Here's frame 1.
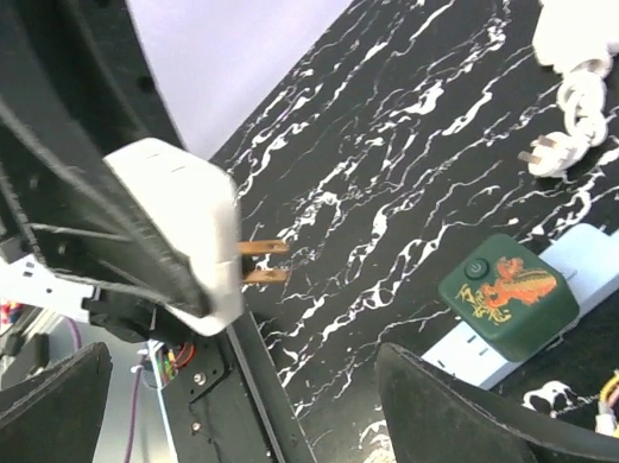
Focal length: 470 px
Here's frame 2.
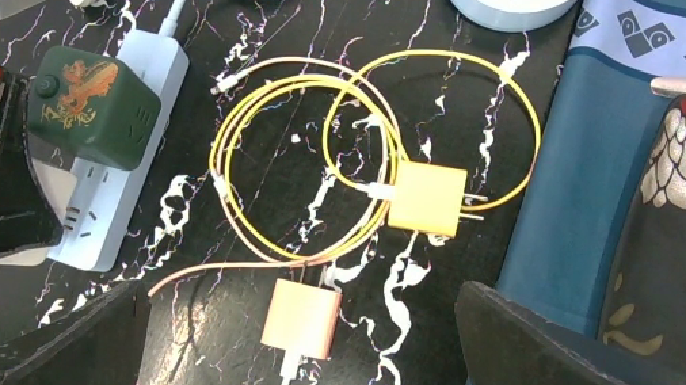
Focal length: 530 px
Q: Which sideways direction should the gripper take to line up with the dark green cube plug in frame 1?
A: right
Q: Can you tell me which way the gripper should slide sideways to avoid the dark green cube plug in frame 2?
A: right
